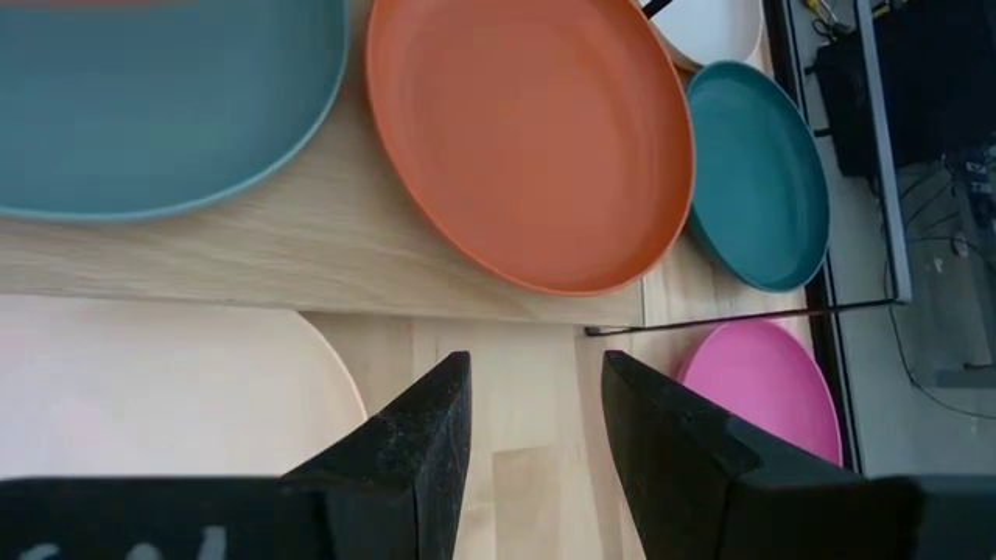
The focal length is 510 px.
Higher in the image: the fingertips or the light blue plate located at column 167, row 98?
the light blue plate located at column 167, row 98
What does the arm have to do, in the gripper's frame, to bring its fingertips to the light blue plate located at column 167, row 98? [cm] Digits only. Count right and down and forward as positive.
[-14.2, -5.4, 11.7]
